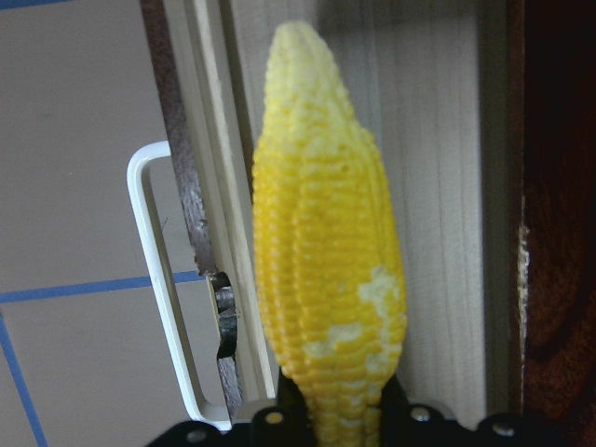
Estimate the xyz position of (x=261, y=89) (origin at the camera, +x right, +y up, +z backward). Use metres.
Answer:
(-0.021, 0.072, -0.231)

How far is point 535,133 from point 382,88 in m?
0.094

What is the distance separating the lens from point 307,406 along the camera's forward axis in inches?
4.80

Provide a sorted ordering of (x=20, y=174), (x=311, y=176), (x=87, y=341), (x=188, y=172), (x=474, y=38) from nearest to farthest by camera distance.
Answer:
(x=311, y=176) < (x=188, y=172) < (x=474, y=38) < (x=20, y=174) < (x=87, y=341)

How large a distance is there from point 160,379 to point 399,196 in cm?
31.0

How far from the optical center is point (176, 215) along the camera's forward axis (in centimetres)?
37.6

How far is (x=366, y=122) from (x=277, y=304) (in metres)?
0.148

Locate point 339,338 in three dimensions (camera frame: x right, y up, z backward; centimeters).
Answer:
(1.0, -3.0, -11.5)

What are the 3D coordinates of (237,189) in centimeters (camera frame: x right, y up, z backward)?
(-3.1, 1.7, -21.1)

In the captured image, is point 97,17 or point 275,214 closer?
point 275,214

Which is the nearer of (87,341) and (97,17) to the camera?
(97,17)

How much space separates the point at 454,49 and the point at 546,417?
18.3 cm

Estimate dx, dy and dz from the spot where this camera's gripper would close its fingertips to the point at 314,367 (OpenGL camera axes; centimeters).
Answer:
(-0.9, 1.9, 4.4)

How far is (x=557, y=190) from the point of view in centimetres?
16.2

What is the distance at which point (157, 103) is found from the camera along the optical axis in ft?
1.144

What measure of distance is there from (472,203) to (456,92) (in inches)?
2.48

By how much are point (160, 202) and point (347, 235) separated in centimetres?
29.2

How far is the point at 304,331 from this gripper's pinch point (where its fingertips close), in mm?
55

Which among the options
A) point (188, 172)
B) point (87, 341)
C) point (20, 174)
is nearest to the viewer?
point (188, 172)

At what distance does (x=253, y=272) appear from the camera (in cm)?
22.3

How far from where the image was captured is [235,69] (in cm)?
22.8

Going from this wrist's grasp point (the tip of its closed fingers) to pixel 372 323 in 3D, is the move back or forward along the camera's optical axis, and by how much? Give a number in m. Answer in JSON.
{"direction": "back", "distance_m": 0.044}

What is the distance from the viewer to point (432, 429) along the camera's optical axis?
0.106 meters

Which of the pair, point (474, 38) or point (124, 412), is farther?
point (124, 412)

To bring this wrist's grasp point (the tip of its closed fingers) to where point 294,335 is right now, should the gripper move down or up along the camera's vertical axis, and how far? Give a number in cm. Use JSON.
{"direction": "up", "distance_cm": 2.8}

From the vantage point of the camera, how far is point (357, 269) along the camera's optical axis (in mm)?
114

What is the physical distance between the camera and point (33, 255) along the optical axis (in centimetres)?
38.4
